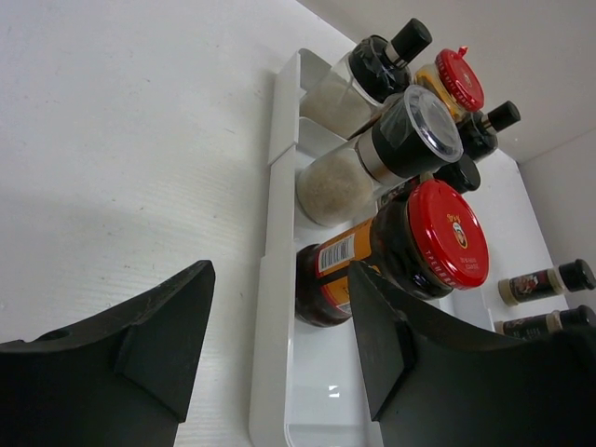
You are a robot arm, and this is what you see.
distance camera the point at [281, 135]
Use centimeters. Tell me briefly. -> From the viewpoint of this photo, the point at [281, 135] is 32.6 centimeters away.
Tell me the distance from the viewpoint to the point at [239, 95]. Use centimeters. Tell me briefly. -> The depth of the point at [239, 95] is 34.8 centimeters.
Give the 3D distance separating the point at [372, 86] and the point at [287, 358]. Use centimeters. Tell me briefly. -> Taking depth into account, the point at [372, 86] and the point at [287, 358] are 22.6 centimeters apart.
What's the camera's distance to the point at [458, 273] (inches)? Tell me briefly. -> From where the picture was taken, the point at [458, 273] is about 7.5 inches away.
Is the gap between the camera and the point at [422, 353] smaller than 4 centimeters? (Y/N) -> N
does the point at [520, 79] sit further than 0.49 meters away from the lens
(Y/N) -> Y
